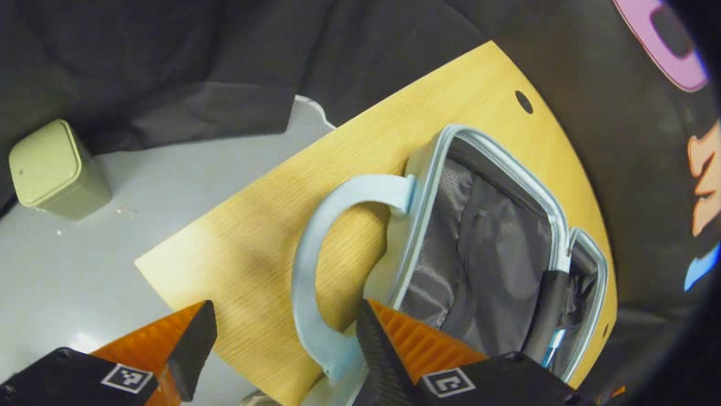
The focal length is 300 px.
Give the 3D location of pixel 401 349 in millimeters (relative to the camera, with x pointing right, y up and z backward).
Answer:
(19, -62, -98)

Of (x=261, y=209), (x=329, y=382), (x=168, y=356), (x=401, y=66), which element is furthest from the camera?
(x=401, y=66)

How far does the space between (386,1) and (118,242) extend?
1.044 meters

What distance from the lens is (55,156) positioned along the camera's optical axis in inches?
14.68

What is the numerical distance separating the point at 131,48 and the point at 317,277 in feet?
1.793

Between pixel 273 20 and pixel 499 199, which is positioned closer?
pixel 499 199

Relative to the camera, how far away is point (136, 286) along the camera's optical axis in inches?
24.13

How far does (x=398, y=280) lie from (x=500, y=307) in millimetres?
145

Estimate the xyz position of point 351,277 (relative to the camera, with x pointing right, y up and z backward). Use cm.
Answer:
(-0.5, -6.2, -20.9)

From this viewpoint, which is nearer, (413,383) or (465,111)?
(413,383)

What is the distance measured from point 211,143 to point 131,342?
2.912ft

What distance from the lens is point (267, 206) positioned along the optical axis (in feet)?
0.647

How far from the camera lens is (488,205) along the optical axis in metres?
0.258

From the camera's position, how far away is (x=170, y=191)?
2.385ft

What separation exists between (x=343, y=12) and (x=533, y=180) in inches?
26.06

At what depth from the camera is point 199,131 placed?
2.371 feet

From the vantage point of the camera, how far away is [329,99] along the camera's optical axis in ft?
3.174

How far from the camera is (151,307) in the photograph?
2.033 feet

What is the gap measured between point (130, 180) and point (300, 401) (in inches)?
33.61

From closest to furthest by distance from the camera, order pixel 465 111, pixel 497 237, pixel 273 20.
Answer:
pixel 497 237 < pixel 465 111 < pixel 273 20

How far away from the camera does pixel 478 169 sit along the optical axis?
0.823ft

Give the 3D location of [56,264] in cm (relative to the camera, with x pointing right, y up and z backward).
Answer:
(-87.4, -23.3, -48.9)

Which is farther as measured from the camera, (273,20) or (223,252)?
(273,20)
